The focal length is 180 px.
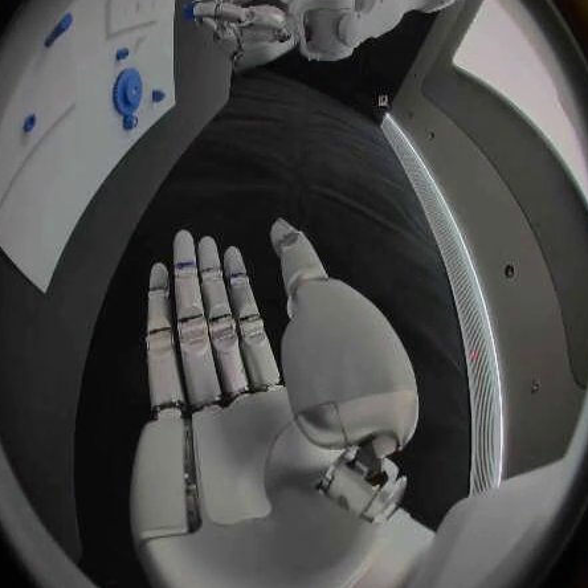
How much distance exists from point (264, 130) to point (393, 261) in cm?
114.2

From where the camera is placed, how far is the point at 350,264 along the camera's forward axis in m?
0.849

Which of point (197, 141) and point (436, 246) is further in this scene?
point (436, 246)

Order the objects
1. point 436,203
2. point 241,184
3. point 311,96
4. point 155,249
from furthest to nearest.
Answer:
point 311,96
point 436,203
point 241,184
point 155,249

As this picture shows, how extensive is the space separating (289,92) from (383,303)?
6.974 feet

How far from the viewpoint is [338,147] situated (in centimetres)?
130.7

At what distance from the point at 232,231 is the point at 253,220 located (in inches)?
4.26

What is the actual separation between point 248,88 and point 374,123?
1962 millimetres

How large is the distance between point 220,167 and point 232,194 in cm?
19.1

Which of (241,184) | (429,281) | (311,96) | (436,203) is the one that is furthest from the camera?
(311,96)

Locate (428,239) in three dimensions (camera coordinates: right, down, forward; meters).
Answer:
(1.173, -0.368, 1.273)

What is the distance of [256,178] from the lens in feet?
2.831

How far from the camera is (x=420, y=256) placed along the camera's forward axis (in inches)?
43.78

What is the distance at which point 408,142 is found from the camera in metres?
1.649

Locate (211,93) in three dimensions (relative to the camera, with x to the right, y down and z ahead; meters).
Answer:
(-0.261, -0.520, 0.391)

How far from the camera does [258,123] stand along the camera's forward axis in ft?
3.570

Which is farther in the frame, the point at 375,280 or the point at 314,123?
the point at 314,123

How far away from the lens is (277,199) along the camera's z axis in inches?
33.43

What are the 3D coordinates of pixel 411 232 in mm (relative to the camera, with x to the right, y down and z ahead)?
(919, -374, 1191)

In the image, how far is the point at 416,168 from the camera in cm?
156.4

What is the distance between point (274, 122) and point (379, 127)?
2.085 meters

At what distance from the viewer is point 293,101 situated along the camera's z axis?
146.6cm

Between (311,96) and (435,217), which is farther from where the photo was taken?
(311,96)
